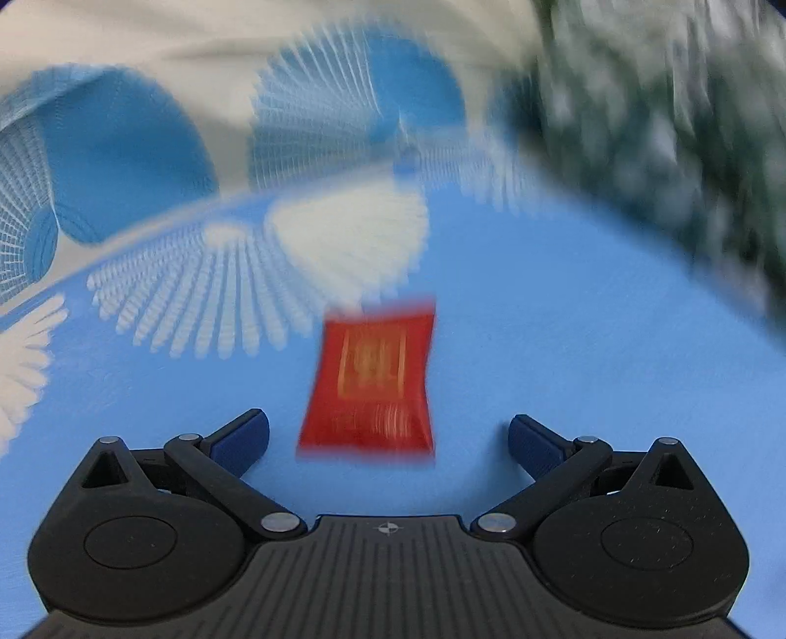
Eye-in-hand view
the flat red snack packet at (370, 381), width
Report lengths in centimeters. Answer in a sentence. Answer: It measures about 4.9 cm.
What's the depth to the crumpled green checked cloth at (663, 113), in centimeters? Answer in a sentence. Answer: The depth is 20.2 cm.
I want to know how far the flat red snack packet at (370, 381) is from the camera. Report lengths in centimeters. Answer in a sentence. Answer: I'd estimate 15.9 cm.
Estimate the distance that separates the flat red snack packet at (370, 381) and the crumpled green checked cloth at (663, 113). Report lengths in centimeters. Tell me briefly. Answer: roughly 31.5 cm
